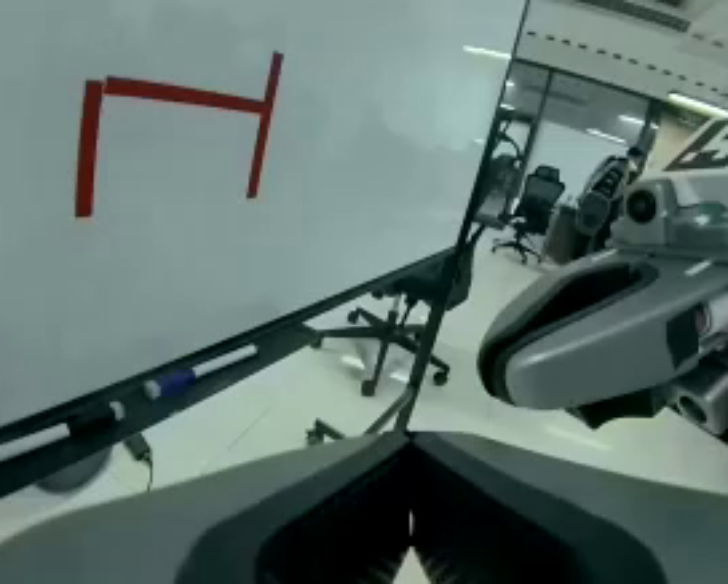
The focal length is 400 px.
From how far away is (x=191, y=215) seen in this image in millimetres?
292

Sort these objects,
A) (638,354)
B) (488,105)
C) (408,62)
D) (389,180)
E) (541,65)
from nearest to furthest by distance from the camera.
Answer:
(638,354) < (408,62) < (389,180) < (488,105) < (541,65)

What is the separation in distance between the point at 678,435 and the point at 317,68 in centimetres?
296.6

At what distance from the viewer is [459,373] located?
7.435 ft

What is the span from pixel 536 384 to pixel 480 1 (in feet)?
2.120

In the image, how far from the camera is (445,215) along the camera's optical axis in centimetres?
77.7

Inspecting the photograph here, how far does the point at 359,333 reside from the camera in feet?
6.757

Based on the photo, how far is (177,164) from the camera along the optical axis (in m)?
0.263

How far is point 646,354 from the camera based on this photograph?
120mm

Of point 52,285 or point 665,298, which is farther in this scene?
point 52,285

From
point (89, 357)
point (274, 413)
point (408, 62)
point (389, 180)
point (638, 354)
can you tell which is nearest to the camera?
point (638, 354)

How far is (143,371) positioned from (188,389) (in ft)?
0.131

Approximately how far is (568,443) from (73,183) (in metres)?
2.335

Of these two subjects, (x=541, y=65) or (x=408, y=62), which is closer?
(x=408, y=62)

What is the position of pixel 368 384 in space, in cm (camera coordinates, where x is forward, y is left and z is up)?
(186.7, -1.5, -42.8)

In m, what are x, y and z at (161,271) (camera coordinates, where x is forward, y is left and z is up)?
(0.290, 0.151, 0.013)

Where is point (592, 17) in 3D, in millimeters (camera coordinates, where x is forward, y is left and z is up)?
(2892, -2124, 2575)

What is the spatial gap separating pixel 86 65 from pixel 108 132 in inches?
1.62

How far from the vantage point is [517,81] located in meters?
3.735

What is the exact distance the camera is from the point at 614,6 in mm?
2546

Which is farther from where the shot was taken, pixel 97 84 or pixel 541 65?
pixel 541 65

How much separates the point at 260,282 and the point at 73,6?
0.275 metres

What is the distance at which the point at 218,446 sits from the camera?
1467mm
